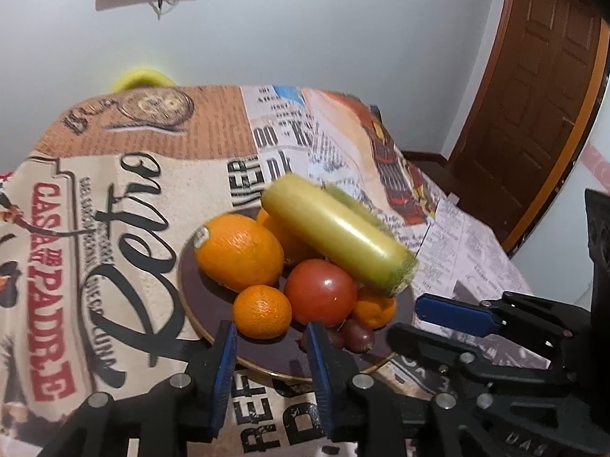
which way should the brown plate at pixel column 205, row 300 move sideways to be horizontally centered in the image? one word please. right
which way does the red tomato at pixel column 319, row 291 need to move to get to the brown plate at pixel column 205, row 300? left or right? left
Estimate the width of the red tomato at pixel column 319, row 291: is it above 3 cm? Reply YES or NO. YES.
